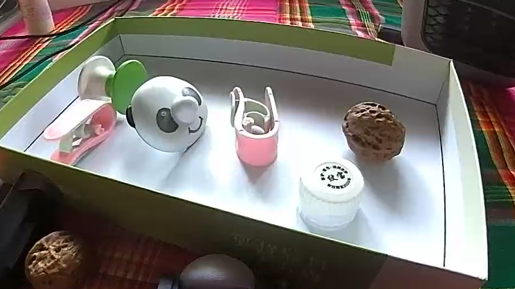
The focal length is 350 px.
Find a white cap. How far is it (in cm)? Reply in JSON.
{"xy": [331, 188], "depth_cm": 13.3}
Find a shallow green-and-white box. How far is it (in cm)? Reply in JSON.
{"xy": [363, 263], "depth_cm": 10.2}
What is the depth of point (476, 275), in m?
0.085
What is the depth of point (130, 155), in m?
0.185
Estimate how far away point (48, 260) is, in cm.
12.1
